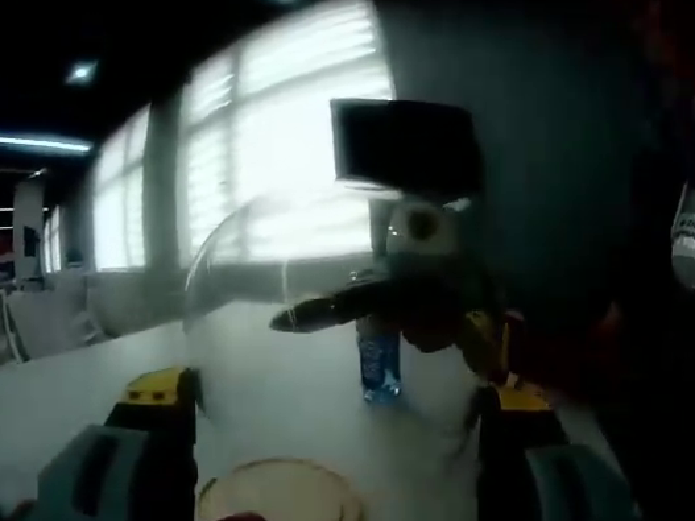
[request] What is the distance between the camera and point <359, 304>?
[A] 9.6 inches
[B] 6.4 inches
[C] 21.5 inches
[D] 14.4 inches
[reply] A
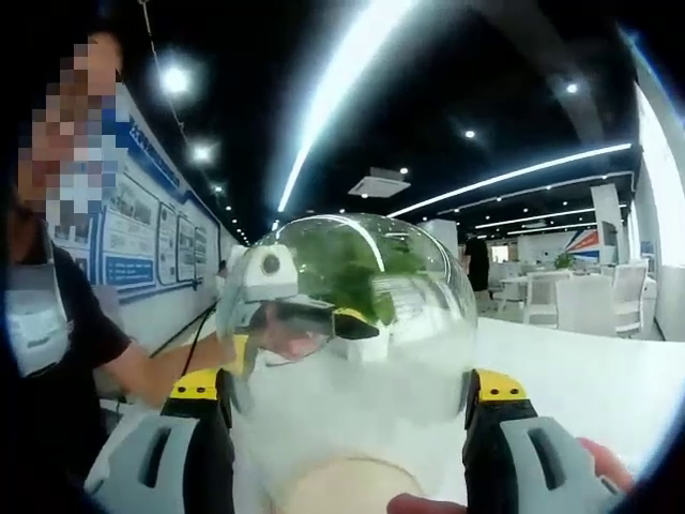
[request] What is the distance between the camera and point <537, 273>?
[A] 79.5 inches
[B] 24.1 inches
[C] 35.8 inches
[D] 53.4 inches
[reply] D
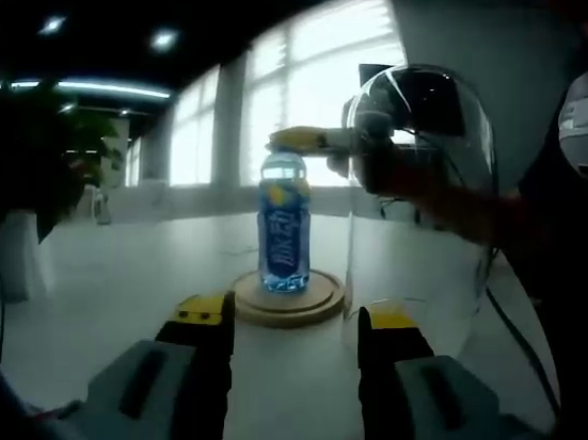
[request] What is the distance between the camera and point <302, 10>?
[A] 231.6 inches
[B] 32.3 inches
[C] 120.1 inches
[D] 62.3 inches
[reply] D
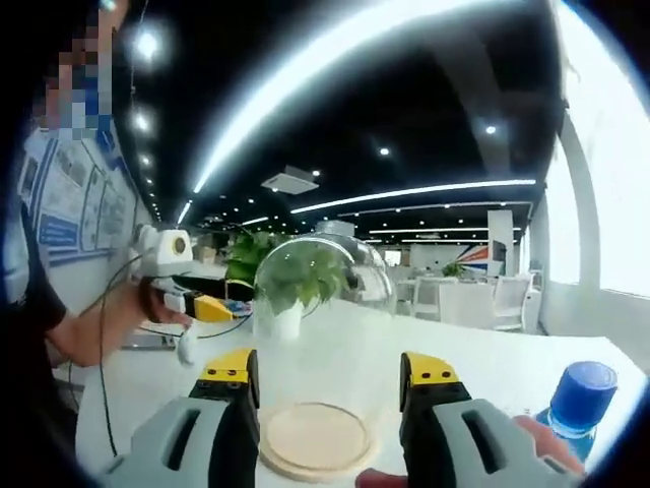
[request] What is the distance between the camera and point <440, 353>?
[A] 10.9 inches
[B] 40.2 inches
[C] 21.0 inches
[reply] C
